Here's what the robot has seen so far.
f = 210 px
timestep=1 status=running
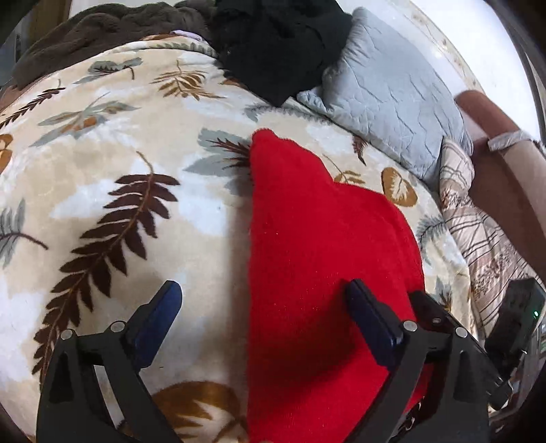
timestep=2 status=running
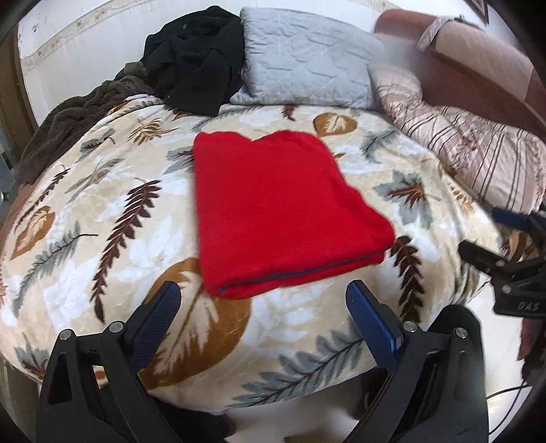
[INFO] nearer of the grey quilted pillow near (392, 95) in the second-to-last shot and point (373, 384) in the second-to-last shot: point (373, 384) in the second-to-last shot
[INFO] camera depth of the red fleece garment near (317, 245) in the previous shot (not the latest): 125 millimeters
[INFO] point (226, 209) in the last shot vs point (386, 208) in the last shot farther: point (386, 208) in the last shot
